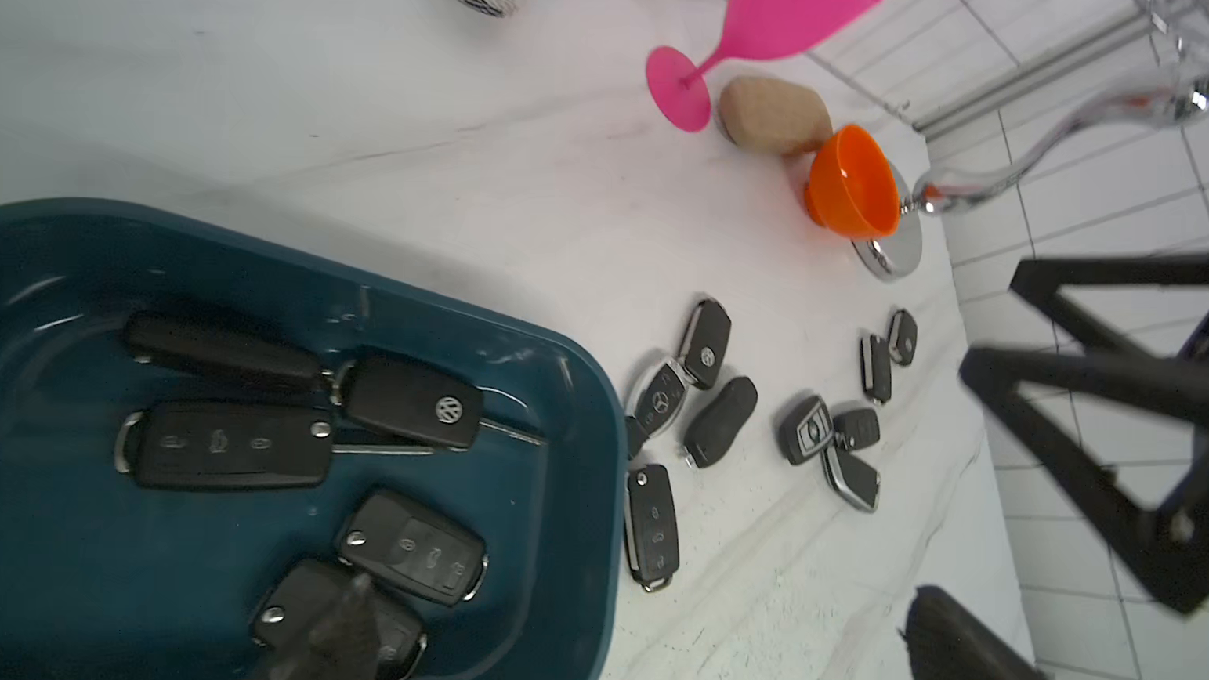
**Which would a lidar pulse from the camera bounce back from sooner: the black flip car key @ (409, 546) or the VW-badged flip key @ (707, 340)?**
The black flip car key

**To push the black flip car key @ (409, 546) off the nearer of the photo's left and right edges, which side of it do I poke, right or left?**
Right

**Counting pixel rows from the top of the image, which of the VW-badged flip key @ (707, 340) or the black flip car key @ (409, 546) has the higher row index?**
The black flip car key

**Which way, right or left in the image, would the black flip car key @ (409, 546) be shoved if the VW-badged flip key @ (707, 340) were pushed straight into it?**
Left

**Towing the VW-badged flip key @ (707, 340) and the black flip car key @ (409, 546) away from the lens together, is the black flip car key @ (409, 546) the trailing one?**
Yes

